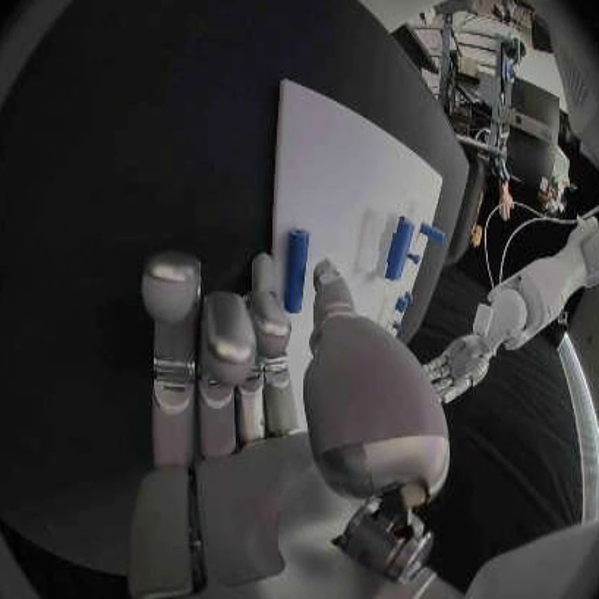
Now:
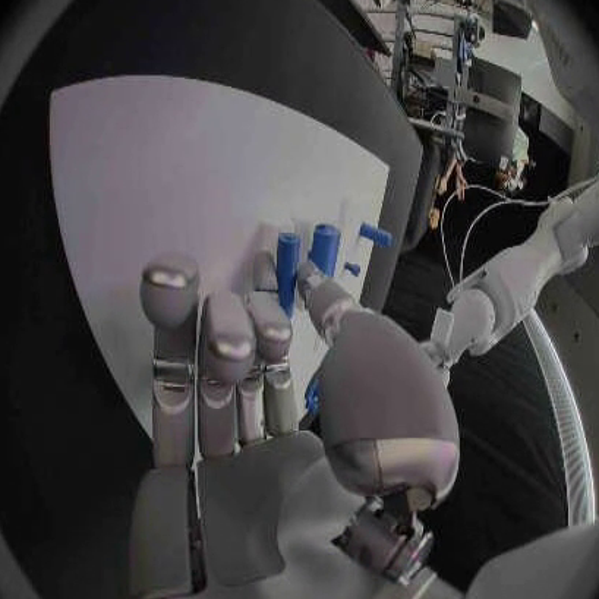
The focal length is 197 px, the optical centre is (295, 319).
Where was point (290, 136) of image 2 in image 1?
[391, 152]
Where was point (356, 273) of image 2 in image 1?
[417, 263]
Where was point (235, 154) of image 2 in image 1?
[366, 157]
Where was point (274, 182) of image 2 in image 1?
[380, 180]
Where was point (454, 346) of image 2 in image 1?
[492, 338]
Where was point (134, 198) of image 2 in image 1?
[320, 163]
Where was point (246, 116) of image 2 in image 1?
[373, 135]
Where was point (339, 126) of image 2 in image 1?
[413, 147]
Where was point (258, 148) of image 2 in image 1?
[376, 156]
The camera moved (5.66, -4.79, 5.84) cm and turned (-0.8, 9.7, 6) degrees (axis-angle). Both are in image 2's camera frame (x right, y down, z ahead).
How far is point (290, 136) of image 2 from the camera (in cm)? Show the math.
Match in image 1: (391, 152)
Lens distortion: too large to triangulate
Estimated depth ≈ 10.9 cm
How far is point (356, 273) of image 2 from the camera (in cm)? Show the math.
Match in image 1: (417, 263)
Lens distortion: too large to triangulate
Estimated depth ≈ 23.5 cm
